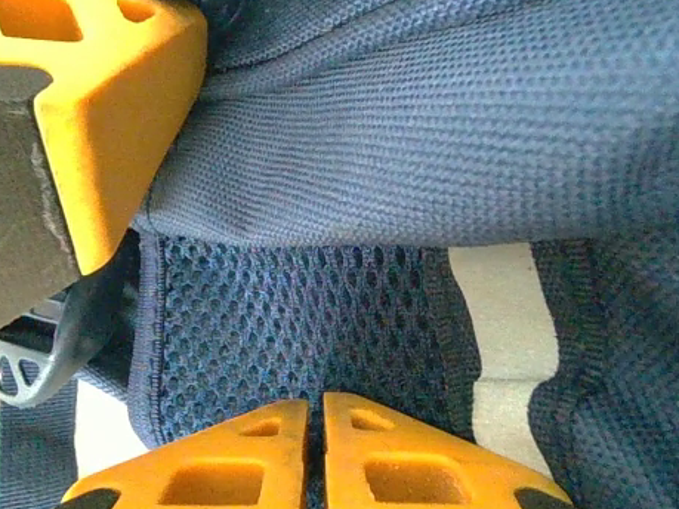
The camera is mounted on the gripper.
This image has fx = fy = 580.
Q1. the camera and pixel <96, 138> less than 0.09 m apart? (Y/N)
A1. Y

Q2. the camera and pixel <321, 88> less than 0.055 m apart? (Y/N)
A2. N

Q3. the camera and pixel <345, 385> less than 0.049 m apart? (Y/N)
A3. N

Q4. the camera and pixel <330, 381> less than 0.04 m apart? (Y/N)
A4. N

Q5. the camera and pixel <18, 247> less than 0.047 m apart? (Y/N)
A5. N

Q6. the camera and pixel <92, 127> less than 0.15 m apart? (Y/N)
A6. Y

